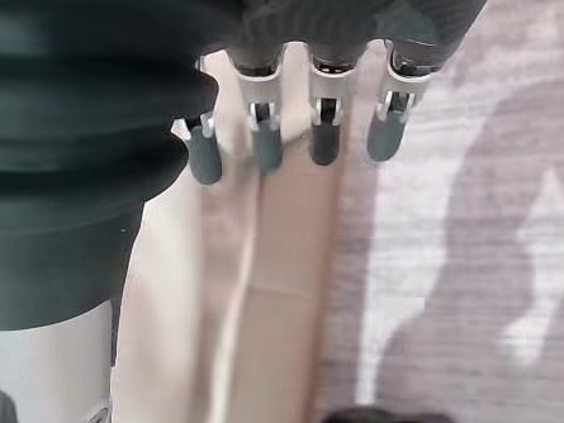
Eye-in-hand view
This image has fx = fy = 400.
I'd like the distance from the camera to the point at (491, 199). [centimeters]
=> 66 centimeters
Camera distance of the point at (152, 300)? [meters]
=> 0.31 meters
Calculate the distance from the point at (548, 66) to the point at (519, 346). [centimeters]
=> 49 centimeters
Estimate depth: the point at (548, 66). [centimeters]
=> 72 centimeters
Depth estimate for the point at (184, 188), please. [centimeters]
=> 34 centimeters
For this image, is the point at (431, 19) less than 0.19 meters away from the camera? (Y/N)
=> Y
